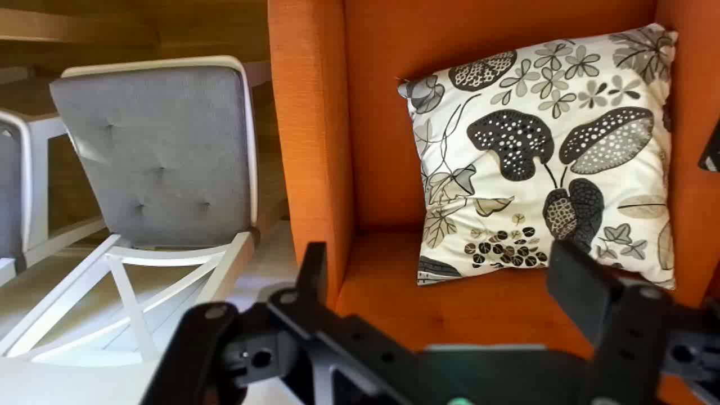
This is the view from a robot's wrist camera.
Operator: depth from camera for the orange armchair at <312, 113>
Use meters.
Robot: Around 0.647 m.
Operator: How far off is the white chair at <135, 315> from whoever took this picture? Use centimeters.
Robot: Approximately 80.8 cm.
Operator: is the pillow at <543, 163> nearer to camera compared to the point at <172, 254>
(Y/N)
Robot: Y
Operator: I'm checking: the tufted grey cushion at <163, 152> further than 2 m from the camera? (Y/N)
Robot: N
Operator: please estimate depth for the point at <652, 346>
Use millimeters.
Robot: That's 88 mm.
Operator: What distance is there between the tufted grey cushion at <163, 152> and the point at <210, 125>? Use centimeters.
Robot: My estimate is 13.1 cm.
